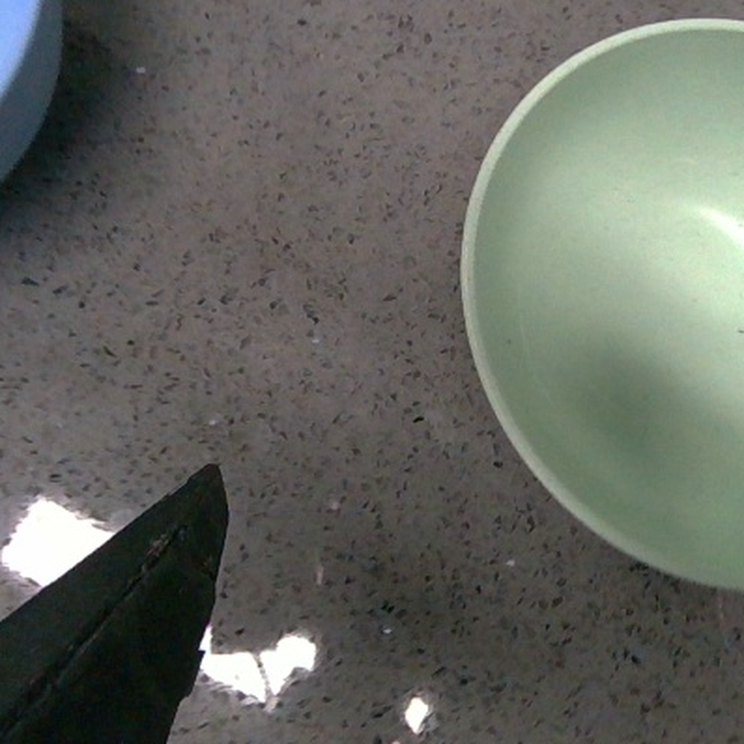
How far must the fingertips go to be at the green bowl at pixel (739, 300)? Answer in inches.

approximately 5.5 inches

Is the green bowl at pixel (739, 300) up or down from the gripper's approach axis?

down

